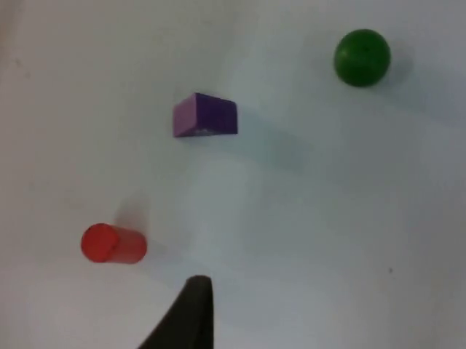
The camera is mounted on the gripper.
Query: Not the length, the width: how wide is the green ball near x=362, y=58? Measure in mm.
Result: 43 mm
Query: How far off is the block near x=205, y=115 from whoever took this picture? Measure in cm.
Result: 36.9 cm
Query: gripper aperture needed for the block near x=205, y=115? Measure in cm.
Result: 3.5 cm
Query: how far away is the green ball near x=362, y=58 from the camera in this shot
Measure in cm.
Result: 34.3 cm
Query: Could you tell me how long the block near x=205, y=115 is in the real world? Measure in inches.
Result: 2.3 in
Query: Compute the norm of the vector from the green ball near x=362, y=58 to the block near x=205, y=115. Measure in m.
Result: 0.131 m
